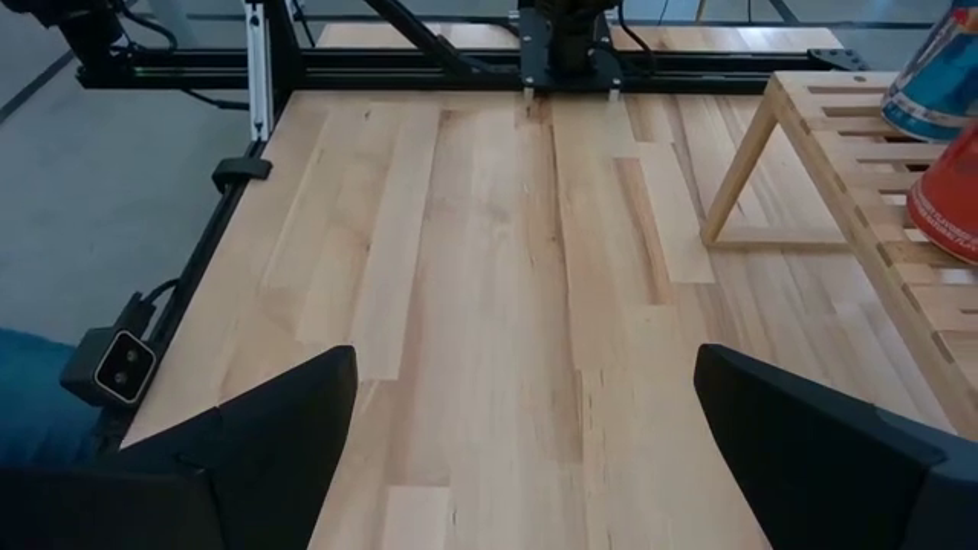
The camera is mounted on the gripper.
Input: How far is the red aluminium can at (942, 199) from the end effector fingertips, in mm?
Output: 250 mm
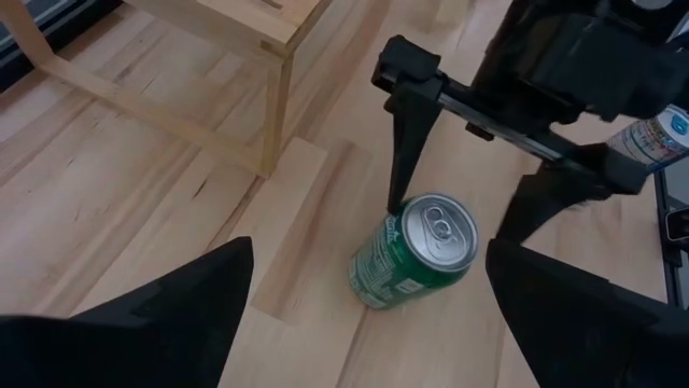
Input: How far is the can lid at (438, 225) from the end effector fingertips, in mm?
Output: 125 mm
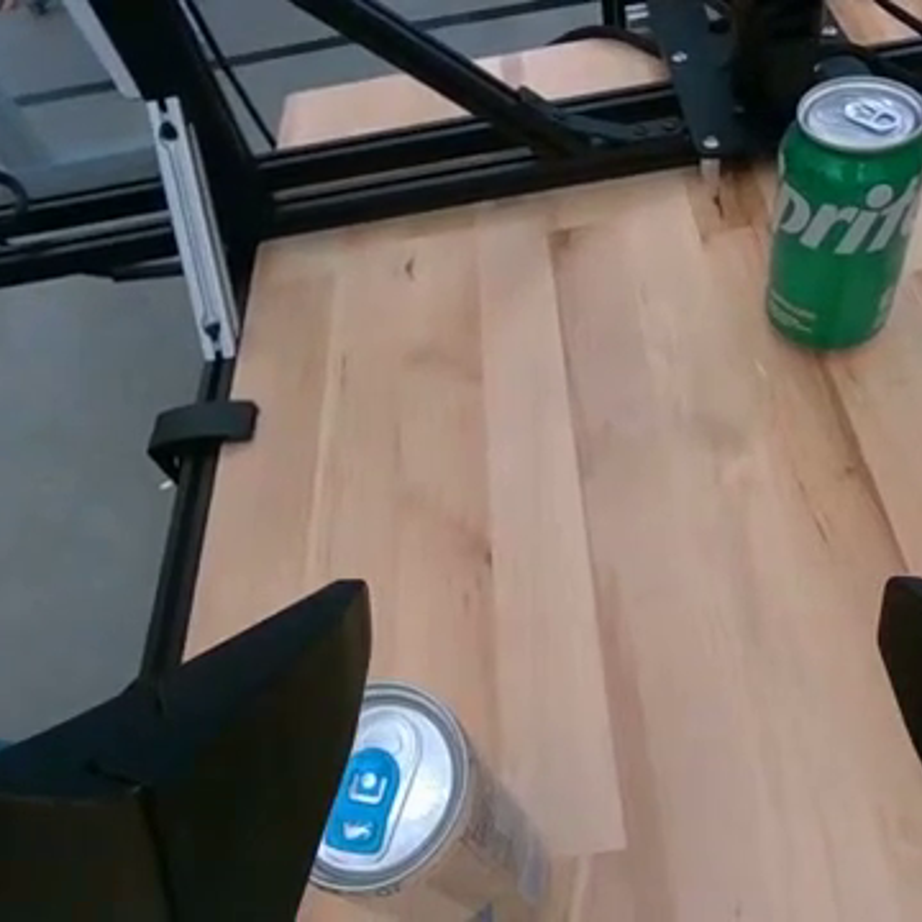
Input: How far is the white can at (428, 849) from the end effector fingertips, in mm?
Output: 123 mm
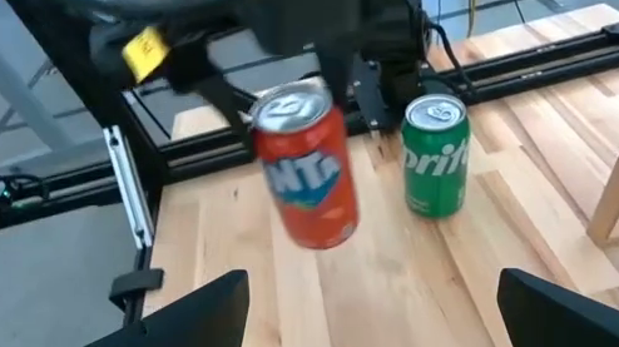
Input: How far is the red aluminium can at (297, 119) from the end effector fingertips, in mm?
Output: 175 mm
